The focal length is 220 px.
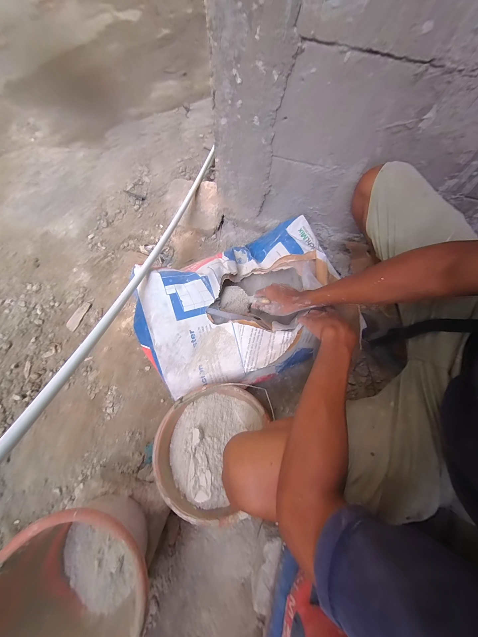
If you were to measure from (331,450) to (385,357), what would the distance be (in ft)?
1.53

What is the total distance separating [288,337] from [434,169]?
1.724ft

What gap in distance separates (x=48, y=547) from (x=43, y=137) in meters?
1.53

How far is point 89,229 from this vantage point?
83.6 cm

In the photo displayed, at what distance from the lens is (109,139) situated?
1045mm

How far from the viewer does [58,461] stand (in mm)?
569

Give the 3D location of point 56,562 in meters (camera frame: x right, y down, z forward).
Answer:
(-0.363, 0.486, 0.438)

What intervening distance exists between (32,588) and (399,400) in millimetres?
742

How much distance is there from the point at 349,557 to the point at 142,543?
0.42 metres

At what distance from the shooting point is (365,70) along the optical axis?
0.39 m

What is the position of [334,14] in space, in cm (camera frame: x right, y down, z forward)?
(15.2, -48.5, 35.1)

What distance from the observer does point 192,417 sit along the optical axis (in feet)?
1.60

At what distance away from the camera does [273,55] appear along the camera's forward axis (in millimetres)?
403

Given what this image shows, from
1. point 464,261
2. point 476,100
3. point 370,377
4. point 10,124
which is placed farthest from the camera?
point 10,124

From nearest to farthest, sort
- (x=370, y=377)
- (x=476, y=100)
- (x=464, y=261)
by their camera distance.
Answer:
1. (x=464, y=261)
2. (x=476, y=100)
3. (x=370, y=377)

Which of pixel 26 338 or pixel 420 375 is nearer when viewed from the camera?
pixel 420 375

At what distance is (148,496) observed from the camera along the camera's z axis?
0.48 meters

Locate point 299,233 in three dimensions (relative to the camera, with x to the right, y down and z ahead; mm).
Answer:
(175, -248, 639)

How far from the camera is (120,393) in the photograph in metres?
0.62

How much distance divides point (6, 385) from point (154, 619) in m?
0.71

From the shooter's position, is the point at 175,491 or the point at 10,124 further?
the point at 10,124

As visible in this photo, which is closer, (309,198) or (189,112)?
(309,198)

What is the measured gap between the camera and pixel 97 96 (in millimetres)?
1260
